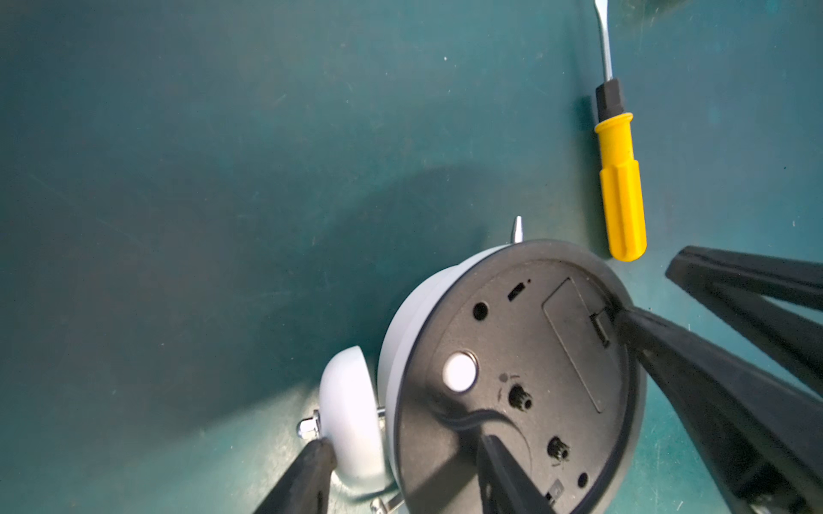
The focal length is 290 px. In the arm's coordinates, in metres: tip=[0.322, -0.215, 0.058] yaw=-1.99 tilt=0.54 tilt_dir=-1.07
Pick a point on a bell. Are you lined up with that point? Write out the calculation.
Bell: pixel (348, 414)
Spot straight below the gripper: (406, 438)
Error right in the image ~ -0.018 m
Error up in the image ~ 0.008 m
Image right, in the arm's axes = (cos(yaw), sin(yaw)) = (cos(-1.99), sin(-1.99)) = (-0.407, -0.913)
Image up, in the arm's axes = (-sin(yaw), cos(yaw)) = (0.913, -0.407)
Move = error right * image right + error up * image up = -0.018 * (-0.407, -0.913) + 0.008 * (0.913, -0.407) = (0.015, 0.013) m
Target = tip + move = (0.322, -0.215) + (0.015, 0.013) = (0.337, -0.202) m
Length of the move = sqrt(0.015**2 + 0.013**2) = 0.01985 m
Lined up (within 0.02 m)? 0.01985 < 0.02, so yes
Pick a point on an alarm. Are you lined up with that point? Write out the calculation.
Alarm: pixel (513, 378)
Spot straight below the gripper: (406, 438)
Error right in the image ~ 0.040 m
Error up in the image ~ 0.015 m
Image right, in the arm's axes = (cos(yaw), sin(yaw)) = (cos(-1.99), sin(-1.99)) = (-0.407, -0.913)
Image up, in the arm's axes = (-sin(yaw), cos(yaw)) = (0.913, -0.407)
Move = error right * image right + error up * image up = 0.040 * (-0.407, -0.913) + 0.015 * (0.913, -0.407) = (-0.003, -0.043) m
Target = tip + move = (0.322, -0.215) + (-0.003, -0.043) = (0.319, -0.258) m
Length of the move = sqrt((-0.003)**2 + (-0.043)**2) = 0.043 m
Lined up (within 0.02 m)? 0.043 >= 0.02, so no
